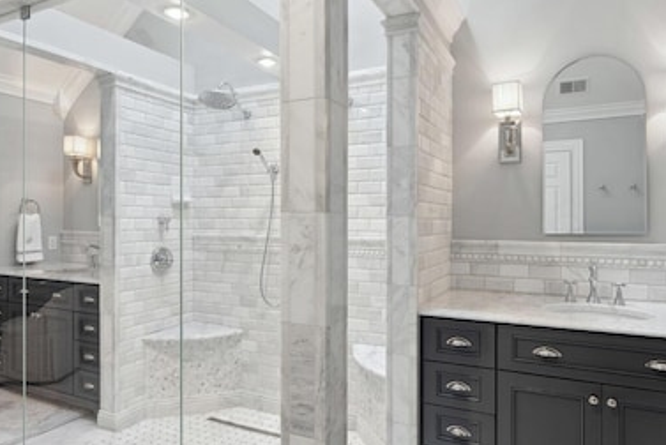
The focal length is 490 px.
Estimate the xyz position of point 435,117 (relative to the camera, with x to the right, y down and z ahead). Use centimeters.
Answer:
(56, -58, 269)

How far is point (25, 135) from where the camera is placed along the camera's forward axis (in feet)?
7.82

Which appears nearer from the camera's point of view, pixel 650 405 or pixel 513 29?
pixel 650 405

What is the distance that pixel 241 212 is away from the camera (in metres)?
1.92

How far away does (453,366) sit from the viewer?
2297 mm

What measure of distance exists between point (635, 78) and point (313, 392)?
2.42m

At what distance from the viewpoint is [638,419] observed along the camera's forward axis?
6.47 ft

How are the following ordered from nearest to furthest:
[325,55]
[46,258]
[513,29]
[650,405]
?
1. [325,55]
2. [650,405]
3. [46,258]
4. [513,29]

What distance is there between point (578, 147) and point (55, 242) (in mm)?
2768

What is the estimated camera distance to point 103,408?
2200mm

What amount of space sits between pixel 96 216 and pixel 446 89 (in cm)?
201

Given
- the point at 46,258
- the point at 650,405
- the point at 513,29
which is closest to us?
the point at 650,405

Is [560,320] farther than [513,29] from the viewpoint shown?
No

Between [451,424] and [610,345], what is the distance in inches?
31.1

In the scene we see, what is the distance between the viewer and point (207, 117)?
193cm

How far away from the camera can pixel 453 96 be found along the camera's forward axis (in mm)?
3025

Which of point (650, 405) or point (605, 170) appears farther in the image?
point (605, 170)

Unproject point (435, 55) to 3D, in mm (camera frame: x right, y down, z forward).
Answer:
(559, -911, 2673)

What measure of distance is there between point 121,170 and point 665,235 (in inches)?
107

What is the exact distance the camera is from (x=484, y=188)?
2.97 metres

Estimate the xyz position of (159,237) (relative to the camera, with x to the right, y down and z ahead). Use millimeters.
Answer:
(-709, 62, 2005)

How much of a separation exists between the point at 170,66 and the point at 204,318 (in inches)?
39.8

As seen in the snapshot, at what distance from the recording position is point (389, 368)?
2415 millimetres
